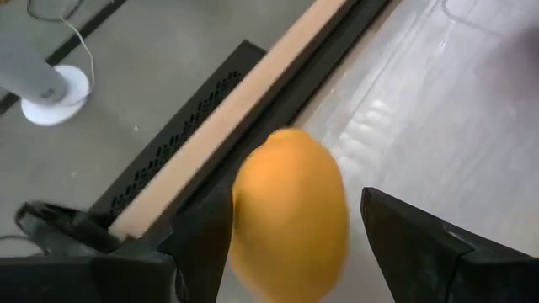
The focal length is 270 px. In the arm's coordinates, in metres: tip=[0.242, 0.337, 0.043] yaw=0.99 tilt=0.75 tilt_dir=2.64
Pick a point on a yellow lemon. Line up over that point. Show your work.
Yellow lemon: pixel (289, 247)
Going straight down, the gripper lands at: (297, 201)
Error right in the image ≈ -0.004 m
Error up in the image ≈ -0.018 m
Image right, in the arm's axes = (cos(yaw), sin(yaw)) = (cos(0.99), sin(0.99)) = (0.549, 0.836)
Image up, in the arm's axes = (-sin(yaw), cos(yaw)) = (-0.836, 0.549)
Move = error right × image right + error up × image up = -0.004 × (0.549, 0.836) + (-0.018) × (-0.836, 0.549) = (0.013, -0.013) m
New position = tip + move = (0.242, 0.337) + (0.013, -0.013) = (0.255, 0.324) m
Length of the move = √(0.013² + (-0.013)²) = 0.018 m
Already lined up (within 0.02 m)? 0.018 < 0.02, so yes
